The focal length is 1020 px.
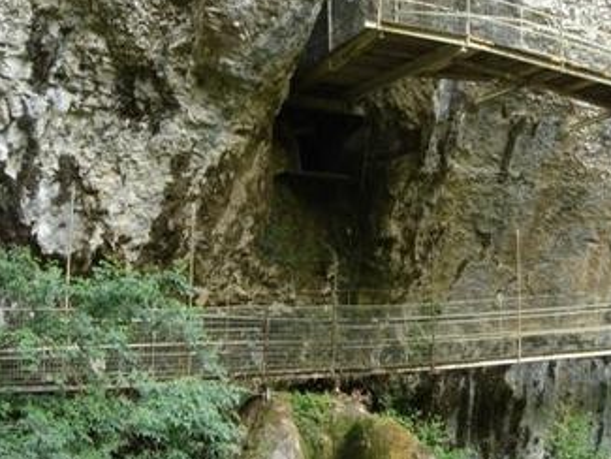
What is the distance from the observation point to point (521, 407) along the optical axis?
15.7 metres

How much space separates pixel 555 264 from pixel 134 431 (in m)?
8.59

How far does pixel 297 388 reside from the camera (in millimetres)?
13096

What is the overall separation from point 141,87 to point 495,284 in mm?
6613

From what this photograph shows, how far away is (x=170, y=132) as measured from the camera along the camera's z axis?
40.4 ft

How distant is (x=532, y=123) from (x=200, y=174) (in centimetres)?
596

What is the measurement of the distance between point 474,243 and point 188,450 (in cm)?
731

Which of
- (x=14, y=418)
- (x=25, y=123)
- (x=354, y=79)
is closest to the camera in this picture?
(x=14, y=418)

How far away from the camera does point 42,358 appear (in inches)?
382

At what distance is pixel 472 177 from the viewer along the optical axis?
51.4 ft

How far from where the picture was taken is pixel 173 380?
9.89 metres

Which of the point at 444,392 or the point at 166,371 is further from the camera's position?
the point at 444,392

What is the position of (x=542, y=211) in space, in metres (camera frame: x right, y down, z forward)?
(3.76, -0.28, 16.01)

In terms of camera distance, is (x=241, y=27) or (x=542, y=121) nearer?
(x=241, y=27)

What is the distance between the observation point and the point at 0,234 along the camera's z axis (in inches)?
450

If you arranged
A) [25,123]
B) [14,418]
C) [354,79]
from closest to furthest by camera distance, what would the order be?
[14,418], [25,123], [354,79]

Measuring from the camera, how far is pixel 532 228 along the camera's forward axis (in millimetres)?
16016

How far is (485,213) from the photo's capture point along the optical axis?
623 inches

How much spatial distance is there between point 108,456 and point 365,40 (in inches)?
230

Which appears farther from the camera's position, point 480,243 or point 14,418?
point 480,243

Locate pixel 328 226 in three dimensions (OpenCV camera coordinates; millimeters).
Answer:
(346, -44, 15514)

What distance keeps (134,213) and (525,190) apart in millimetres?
6603

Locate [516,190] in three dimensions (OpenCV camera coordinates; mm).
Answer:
(3306, -604, 15865)
